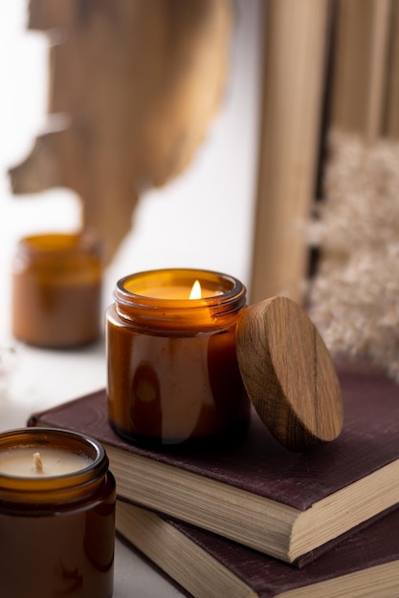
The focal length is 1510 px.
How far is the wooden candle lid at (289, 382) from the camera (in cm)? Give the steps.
Opposite edges: (264, 300), (312, 445)
True size ≈ 7.3 cm
Size in pixels = √((312 − 264)² + (445 − 300)²) = 153 px
Distance = focal length × true size / size in pixels = 1510 × 7.3 / 153 = 72.0 cm
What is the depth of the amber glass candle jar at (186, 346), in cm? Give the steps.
Opposite edges: (177, 268), (177, 443)
True size ≈ 8.5 cm
Size in pixels = 443 − 268 = 175 px
Distance = focal length × true size / size in pixels = 1510 × 8.5 / 175 = 73.3 cm
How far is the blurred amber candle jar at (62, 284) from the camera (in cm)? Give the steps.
Opposite edges: (57, 233), (57, 349)
True size ≈ 7.5 cm
Size in pixels = 349 − 233 = 116 px
Distance = focal length × true size / size in pixels = 1510 × 7.5 / 116 = 97.6 cm
